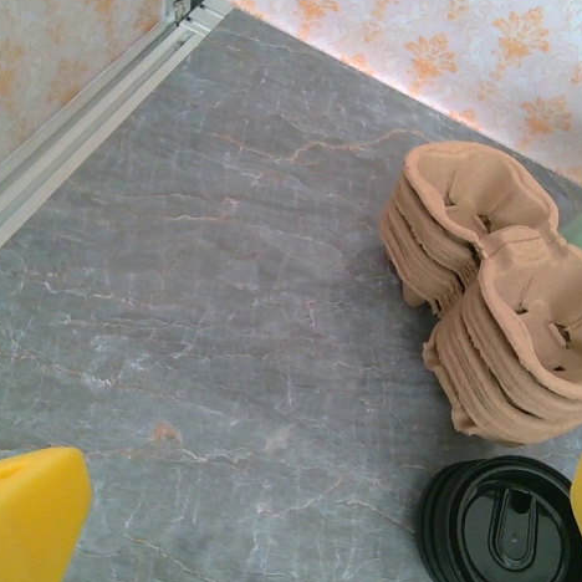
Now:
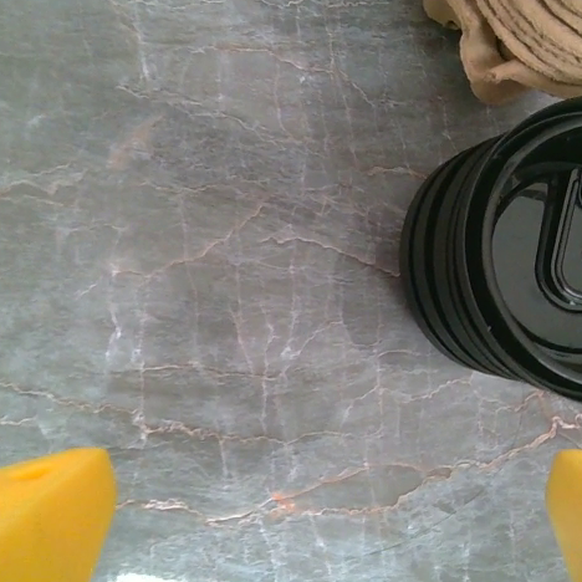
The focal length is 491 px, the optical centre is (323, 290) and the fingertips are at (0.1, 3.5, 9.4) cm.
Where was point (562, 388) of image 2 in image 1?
out of view
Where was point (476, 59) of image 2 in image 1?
[459, 420]
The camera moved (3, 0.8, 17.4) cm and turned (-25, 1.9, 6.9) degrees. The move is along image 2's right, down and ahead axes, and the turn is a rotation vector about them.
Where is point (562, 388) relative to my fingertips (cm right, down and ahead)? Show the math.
In image 1: out of view, so can't triangulate
Depth ~ 13.7 cm
Right of the camera = (x - centre x) * depth / focal length = (562 - 323) * 13.7 / 491 = 6.7 cm
Down from the camera = (y - centre y) * depth / focal length = (388 - 290) * 13.7 / 491 = 2.7 cm
Offset = (right, down, depth) - fingertips = (6.7, 2.7, 13.7) - (0.1, 3.5, 9.4) = (6.6, -0.8, 4.3) cm
Would the fingertips close on that exact spot? no
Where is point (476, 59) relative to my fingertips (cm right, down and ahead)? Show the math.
In image 1: (459, 420)
Lens distortion: small
With the camera's turn undone = (459, 420) rotated by (25, -1.9, -6.9) degrees = (441, 186)
Disparity in y = 186 - 59 = 127 px
Pixels from centre = 186 - 290 = -104 px
Depth = (focal length * move down - pixels from centre * move ahead) / disparity = (491 * 0.8 - (-104) * 17.4) / 127 = (392.8 - (-1809.6)) / 127 = 2202.4 / 127 = 17.3 cm
Right of the camera ~ 5.5 cm
Down from the camera ~ -8.3 cm
Offset = (right, down, depth) - fingertips = (5.5, -8.3, 17.3) - (0.1, 3.5, 9.4) = (5.4, -11.8, 7.9) cm
Would the fingertips close on that exact spot? no
